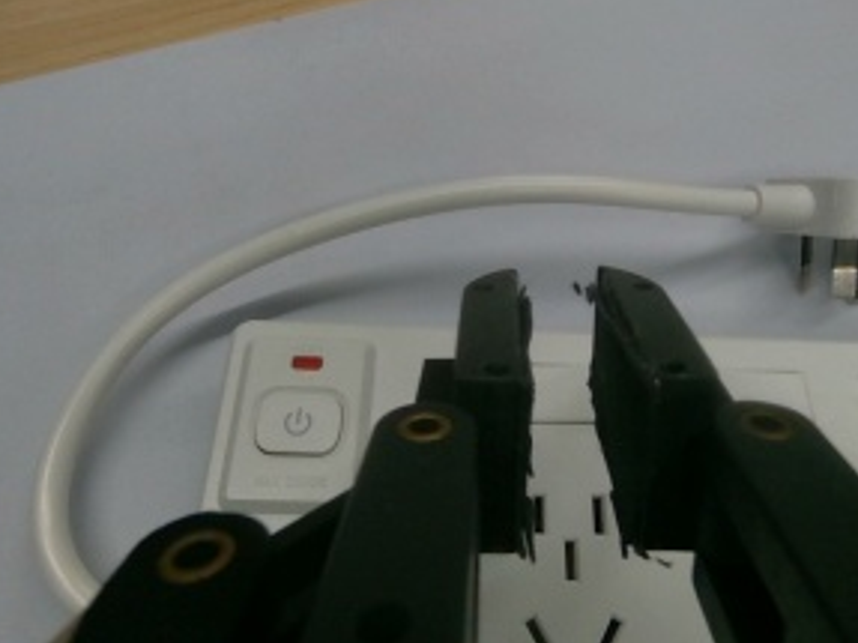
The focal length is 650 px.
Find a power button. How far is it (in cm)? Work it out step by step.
Location: (297, 414)
Edge pixels: (258, 421), (342, 421)
Size in pixels = 342 - 258 = 84 px
Real size ≈ 1.8 cm
Distance from the camera = focal length * real size / size in pixels = 650 * 1.8 / 84 = 13.9 cm
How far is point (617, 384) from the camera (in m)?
0.09
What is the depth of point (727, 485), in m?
0.07
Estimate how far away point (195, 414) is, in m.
0.17
